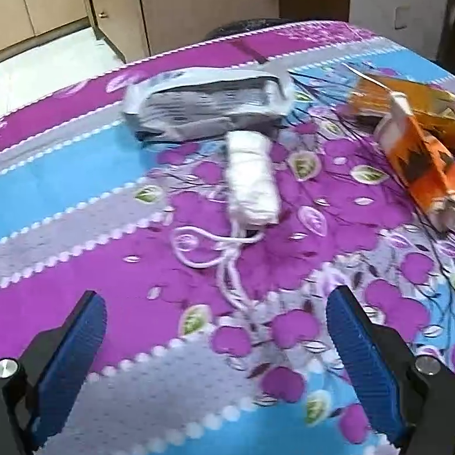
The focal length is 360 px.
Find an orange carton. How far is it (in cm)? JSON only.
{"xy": [427, 163], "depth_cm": 18.9}
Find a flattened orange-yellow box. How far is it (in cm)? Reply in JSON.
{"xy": [427, 100], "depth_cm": 23.0}
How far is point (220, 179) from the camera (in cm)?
23.5
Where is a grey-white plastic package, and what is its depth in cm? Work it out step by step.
Pixel: (209, 100)
Edges: (122, 112), (294, 94)
Size in the image = sqrt((294 - 122)^2 + (112 - 94)^2) = 173 px
Real size ≈ 12.3 cm
Distance = focal length * real size / size in the image = 360 * 12.3 / 173 = 25.6 cm
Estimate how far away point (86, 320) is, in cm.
9.5
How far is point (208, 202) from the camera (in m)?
0.222
